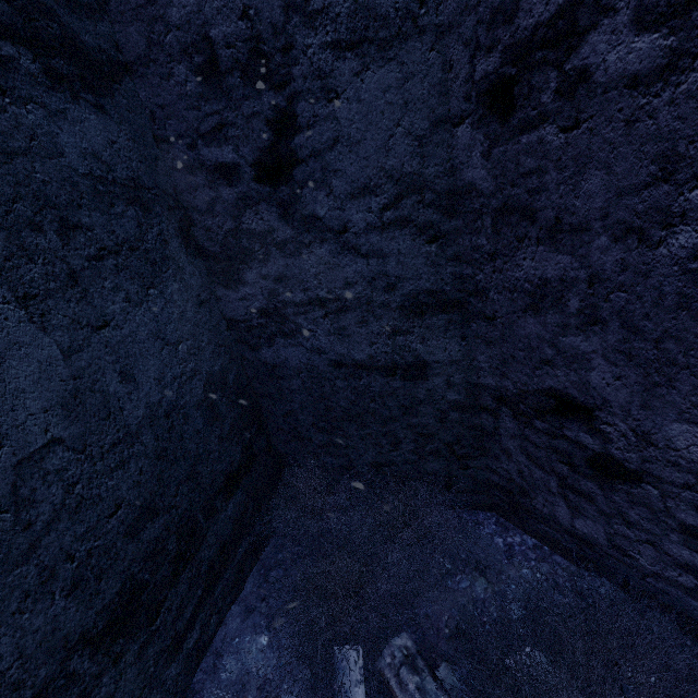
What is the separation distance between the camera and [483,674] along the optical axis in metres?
1.89

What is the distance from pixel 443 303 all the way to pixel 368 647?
2.15 meters

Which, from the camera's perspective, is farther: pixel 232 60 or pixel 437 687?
pixel 232 60

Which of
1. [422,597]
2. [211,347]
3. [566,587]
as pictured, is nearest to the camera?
[566,587]

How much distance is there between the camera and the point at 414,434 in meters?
2.79

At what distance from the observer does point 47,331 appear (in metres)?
1.66

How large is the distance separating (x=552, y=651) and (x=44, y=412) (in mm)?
2814

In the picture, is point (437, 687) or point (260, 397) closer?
point (437, 687)

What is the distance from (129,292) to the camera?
2078 mm

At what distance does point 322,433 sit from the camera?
308 cm

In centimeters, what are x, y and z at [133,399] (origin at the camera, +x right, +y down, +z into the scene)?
(-125, 30, 203)

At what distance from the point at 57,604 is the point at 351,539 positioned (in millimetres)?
1741

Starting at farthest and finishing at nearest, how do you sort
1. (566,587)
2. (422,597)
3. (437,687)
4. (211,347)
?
(211,347) > (422,597) > (566,587) > (437,687)

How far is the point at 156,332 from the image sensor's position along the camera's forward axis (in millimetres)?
2227

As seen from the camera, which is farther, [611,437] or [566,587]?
[566,587]

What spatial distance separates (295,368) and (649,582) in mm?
2590

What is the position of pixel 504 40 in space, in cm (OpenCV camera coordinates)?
(68, -135, 153)

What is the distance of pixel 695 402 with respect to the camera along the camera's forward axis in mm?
1465

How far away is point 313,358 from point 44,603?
6.36ft

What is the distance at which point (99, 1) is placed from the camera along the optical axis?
2.10 m

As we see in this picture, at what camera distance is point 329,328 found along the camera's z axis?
261 cm

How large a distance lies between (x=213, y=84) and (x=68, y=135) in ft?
2.84

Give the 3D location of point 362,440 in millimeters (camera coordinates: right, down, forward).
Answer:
(116, 777, 2979)
